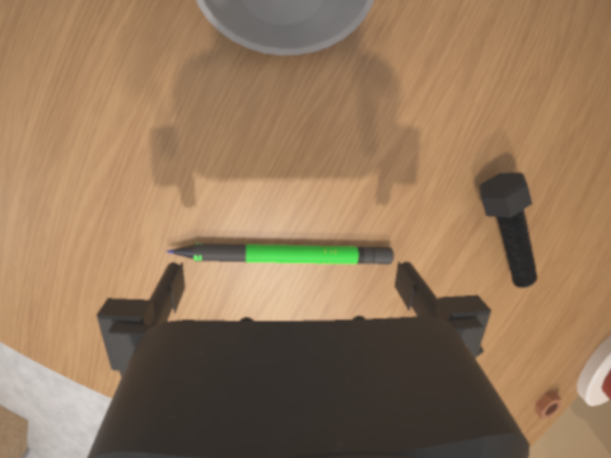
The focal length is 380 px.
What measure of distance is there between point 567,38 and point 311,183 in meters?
0.21

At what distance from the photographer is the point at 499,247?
24.8 cm

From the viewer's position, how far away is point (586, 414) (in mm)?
398

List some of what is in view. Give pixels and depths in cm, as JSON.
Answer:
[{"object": "bolt", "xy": [505, 204], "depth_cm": 20.4}, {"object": "nut", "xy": [545, 402], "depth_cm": 30.5}, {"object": "pen", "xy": [287, 253], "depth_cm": 22.1}]

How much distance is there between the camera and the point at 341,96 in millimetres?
205

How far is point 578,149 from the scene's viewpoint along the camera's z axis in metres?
0.23

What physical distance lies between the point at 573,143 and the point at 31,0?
376 millimetres

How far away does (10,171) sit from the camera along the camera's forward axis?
0.632 feet

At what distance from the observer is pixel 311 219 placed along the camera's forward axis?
226mm

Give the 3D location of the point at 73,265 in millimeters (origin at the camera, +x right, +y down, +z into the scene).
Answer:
(-152, 23, 218)

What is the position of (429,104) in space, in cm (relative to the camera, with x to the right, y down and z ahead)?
(7.4, -7.3, 21.2)

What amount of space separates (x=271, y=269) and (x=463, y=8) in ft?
0.67

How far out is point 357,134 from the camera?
8.38 inches

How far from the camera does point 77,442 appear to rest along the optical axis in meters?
1.20

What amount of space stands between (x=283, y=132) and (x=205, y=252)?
81 millimetres
